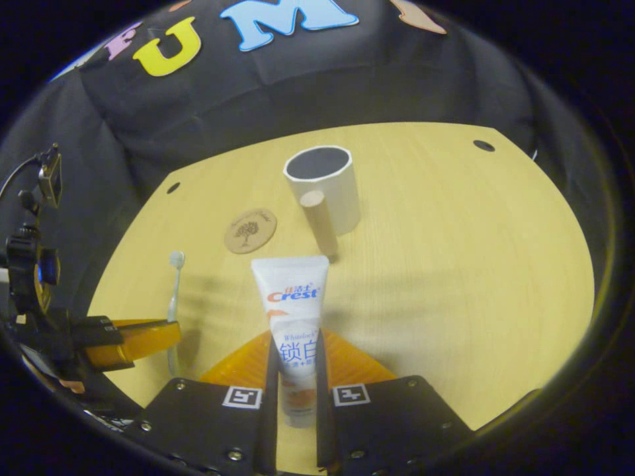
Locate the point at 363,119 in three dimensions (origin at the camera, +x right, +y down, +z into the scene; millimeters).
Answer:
(138, -377, 501)

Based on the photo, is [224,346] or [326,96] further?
[326,96]

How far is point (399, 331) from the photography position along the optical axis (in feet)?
0.576

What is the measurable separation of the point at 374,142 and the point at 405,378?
461mm

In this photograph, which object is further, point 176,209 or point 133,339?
point 176,209

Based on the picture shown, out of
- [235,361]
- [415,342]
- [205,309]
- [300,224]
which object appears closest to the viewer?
[235,361]

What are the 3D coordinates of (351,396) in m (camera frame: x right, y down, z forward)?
(0.016, 0.070, 0.060)

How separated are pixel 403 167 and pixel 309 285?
0.308 metres

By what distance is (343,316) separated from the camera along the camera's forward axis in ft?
0.656

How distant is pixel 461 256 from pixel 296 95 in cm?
57.7

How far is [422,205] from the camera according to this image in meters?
0.267

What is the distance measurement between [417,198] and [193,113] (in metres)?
0.727

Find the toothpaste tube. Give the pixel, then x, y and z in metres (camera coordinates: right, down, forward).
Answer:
(292, 324), at (-0.014, 0.058, 0.115)

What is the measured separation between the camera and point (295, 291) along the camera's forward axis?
0.387 ft

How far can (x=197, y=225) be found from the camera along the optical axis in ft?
1.165

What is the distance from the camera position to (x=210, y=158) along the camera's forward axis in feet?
1.898

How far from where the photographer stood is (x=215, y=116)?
0.523 m

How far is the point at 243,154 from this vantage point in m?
0.519
